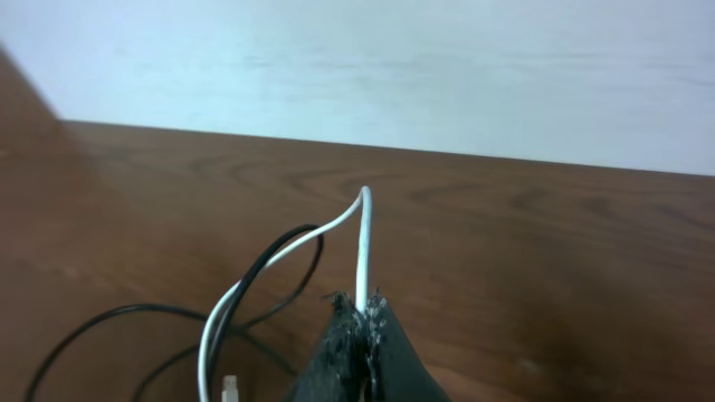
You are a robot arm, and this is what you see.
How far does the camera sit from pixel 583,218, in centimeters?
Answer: 44.0 cm.
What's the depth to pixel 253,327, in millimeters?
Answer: 398 mm.
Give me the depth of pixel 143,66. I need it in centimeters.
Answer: 67.4 cm.
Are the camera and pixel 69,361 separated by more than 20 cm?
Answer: Yes.
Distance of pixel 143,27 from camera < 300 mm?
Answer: No.
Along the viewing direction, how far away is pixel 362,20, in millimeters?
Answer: 478 mm.
